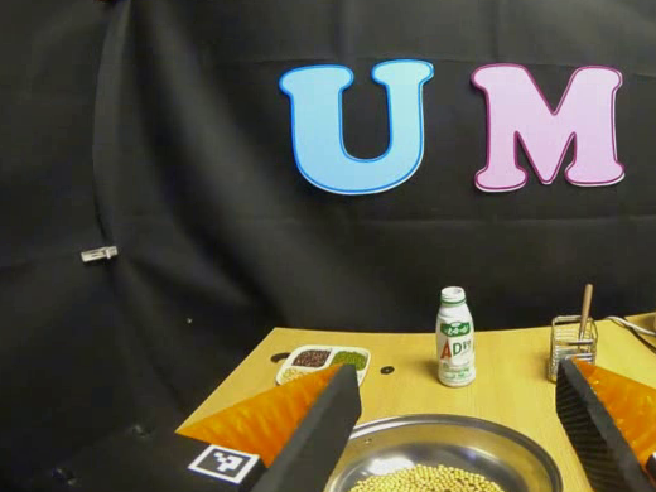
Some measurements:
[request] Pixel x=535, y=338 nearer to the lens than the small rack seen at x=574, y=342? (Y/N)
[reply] N.
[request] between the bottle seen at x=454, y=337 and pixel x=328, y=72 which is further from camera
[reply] Pixel x=328, y=72 is further away.
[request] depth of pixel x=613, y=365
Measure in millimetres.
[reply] 568 millimetres.
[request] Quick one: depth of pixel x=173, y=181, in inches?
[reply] 36.1 inches or so.
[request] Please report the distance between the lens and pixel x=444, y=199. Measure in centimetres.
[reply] Around 83.0 centimetres.
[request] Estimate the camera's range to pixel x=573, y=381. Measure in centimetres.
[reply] Estimated at 11.9 centimetres.
